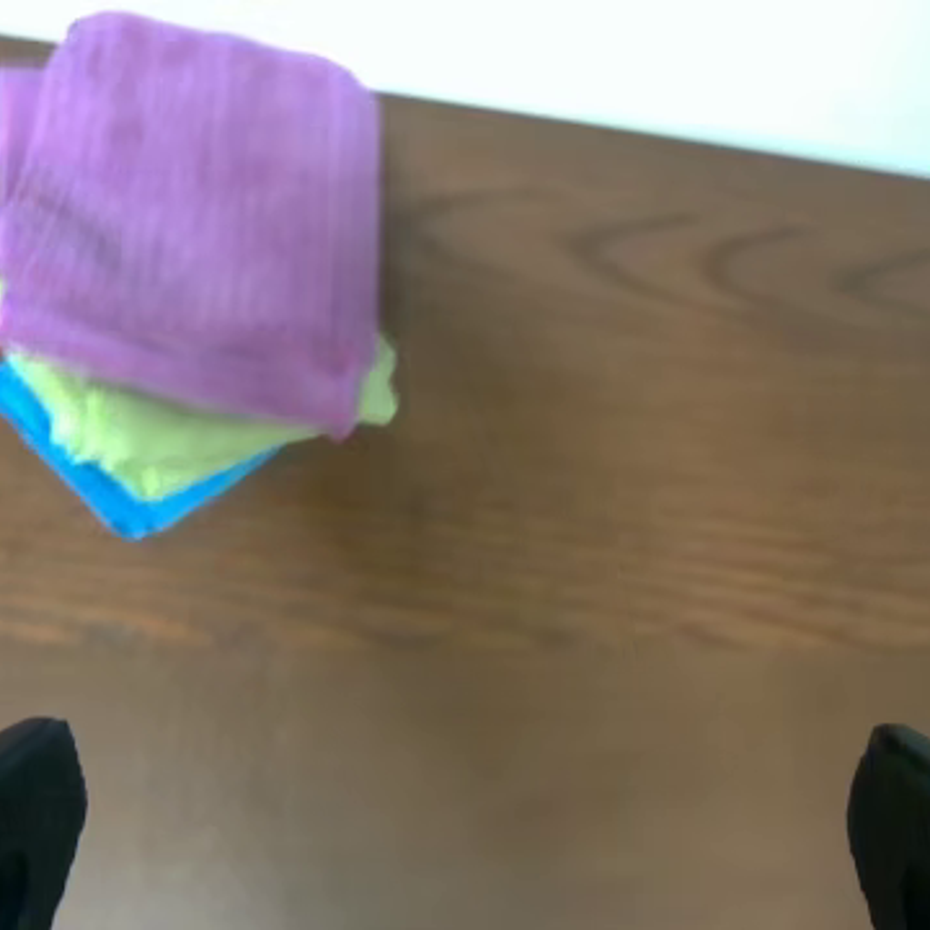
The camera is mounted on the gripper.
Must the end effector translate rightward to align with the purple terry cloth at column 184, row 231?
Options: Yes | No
No
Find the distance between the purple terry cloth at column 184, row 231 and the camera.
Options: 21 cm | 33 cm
33 cm
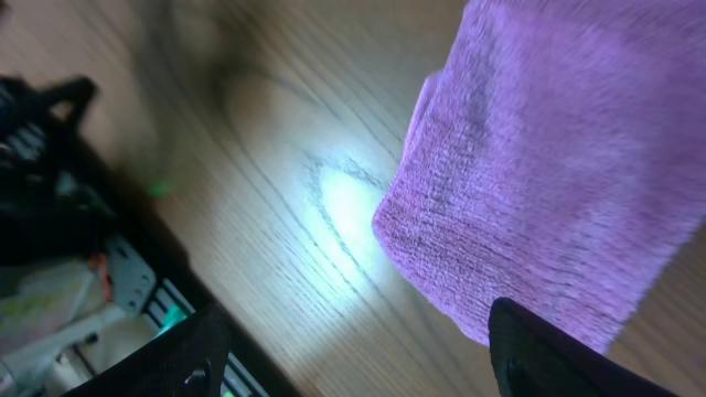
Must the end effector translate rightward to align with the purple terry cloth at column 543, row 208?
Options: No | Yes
Yes
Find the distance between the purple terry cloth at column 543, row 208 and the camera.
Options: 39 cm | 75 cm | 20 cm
20 cm
